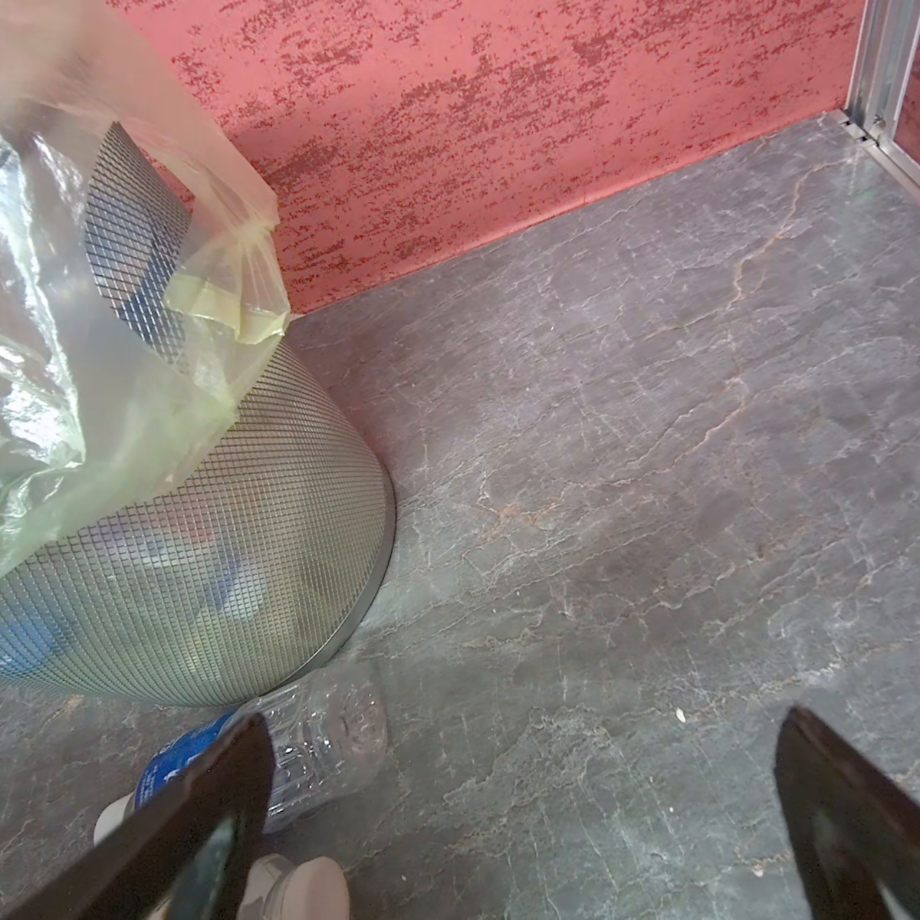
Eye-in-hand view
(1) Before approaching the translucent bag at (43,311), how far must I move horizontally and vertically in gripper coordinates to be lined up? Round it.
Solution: Left by 13 cm; up by 5 cm.
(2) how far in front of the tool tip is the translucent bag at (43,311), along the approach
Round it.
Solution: Approx. 8 cm.
